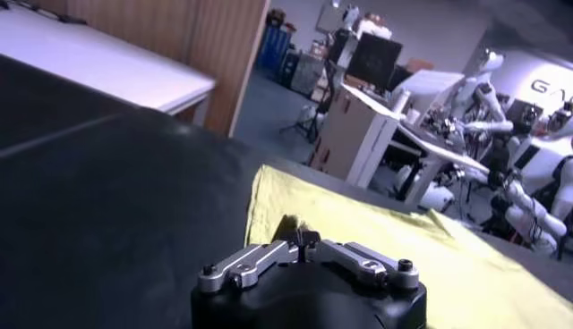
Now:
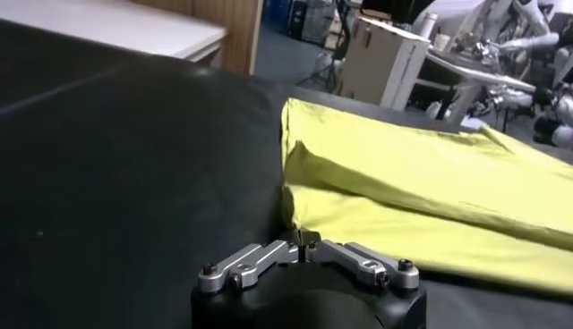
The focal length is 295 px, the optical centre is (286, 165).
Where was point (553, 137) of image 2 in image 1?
[506, 216]
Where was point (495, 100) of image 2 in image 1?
[458, 173]
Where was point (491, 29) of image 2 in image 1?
[457, 110]
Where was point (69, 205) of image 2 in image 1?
[27, 271]
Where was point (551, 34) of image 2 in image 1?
[507, 122]
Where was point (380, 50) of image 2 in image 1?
[356, 119]
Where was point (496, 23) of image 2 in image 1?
[462, 105]
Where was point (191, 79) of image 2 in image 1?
[172, 137]
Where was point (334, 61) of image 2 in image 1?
[317, 114]
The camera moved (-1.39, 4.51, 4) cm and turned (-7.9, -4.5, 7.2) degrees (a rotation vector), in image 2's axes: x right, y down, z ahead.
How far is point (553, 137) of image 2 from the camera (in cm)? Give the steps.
Match in image 1: (506, 216)
Lens distortion: small
Without the rotation = (506, 216) rotated by (7.9, 4.5, -7.2) degrees = (545, 146)
Shift in y = 146 - 137 = 9 px, too small to triangulate
Depth ≈ 173.6 cm
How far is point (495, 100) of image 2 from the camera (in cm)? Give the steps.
Match in image 1: (458, 173)
Lens distortion: small
Without the rotation = (458, 173) rotated by (7.9, 4.5, -7.2) degrees = (490, 107)
Shift in y = 107 - 100 = 7 px, too small to triangulate
Depth ≈ 196.1 cm
